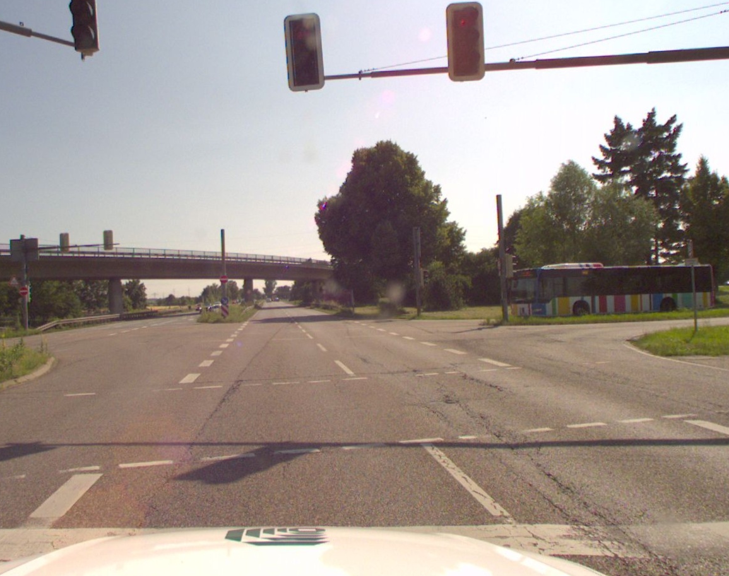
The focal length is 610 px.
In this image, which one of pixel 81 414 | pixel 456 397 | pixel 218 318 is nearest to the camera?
pixel 81 414

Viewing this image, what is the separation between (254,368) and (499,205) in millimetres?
21291

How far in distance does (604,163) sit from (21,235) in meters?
54.4

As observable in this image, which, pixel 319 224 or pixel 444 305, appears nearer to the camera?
pixel 319 224

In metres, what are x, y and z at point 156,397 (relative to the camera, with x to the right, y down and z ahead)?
(-3.35, 1.73, 9.35)

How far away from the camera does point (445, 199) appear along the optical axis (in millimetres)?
53764

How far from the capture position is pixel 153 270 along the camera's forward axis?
72.4 metres

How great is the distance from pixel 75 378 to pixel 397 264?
44.1 metres

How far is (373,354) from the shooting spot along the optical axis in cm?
1664

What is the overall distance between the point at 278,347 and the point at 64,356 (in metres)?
6.67

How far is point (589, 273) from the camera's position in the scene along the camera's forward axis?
35682 mm

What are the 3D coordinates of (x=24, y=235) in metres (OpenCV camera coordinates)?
(-23.16, -3.52, 38.54)

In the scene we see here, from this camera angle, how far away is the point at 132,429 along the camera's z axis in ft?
22.8

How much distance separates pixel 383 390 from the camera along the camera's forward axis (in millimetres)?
10176

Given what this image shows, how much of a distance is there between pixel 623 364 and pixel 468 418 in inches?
273

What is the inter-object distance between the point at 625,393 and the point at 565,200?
132ft

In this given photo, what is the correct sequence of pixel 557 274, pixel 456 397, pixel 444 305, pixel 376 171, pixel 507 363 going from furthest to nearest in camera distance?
pixel 444 305 → pixel 376 171 → pixel 557 274 → pixel 507 363 → pixel 456 397

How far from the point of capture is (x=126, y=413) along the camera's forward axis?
7980 mm

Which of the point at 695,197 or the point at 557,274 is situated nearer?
the point at 557,274

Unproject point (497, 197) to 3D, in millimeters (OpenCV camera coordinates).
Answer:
(6367, -4447, 32035)

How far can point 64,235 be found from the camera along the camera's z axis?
129ft

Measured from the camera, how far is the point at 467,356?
15900 millimetres

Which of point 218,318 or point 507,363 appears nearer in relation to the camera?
point 507,363
